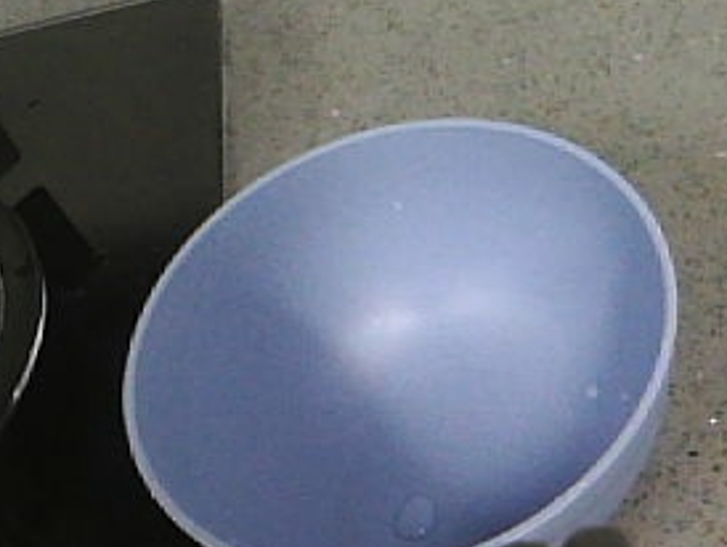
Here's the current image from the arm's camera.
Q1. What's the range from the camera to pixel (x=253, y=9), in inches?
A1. ~22.5 inches

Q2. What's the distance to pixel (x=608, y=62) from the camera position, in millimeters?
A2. ~493 millimeters

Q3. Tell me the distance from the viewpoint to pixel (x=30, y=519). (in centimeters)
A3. ~43.0 centimeters

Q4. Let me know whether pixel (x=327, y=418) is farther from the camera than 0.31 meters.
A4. yes

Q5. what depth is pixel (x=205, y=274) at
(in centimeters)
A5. ~38.5 centimeters

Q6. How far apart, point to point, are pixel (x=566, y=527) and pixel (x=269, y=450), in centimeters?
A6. ~10.0 centimeters

